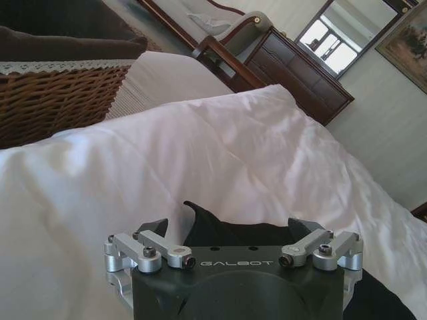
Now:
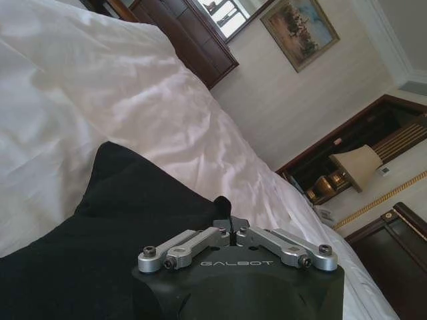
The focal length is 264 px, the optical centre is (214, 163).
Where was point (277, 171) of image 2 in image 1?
[411, 212]
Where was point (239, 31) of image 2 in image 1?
[351, 65]
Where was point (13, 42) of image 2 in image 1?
[231, 149]
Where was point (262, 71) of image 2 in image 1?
[381, 101]
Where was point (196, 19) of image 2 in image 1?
[305, 63]
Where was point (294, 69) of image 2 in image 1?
[423, 92]
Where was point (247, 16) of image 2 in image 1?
[358, 48]
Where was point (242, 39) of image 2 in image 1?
[355, 72]
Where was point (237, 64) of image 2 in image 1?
[353, 99]
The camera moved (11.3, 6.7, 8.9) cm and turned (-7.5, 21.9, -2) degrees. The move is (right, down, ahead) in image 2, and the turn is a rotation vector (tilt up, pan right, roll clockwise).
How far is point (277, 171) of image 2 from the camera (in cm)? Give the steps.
Match in image 1: (411, 212)
Lens distortion: small
Without the rotation = (411, 212) rotated by (7.5, -21.9, 2) degrees = (281, 175)
Shift in x = 281 - 277 = 4 px, too small to triangulate
Estimated depth: about 373.3 cm
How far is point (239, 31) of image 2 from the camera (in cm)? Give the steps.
Match in image 1: (351, 65)
Lens distortion: small
Without the rotation = (351, 65) rotated by (7.5, -21.9, 2) degrees = (247, 40)
Shift in y = 40 - 31 = 9 px, too small to triangulate
Estimated depth: about 300.5 cm
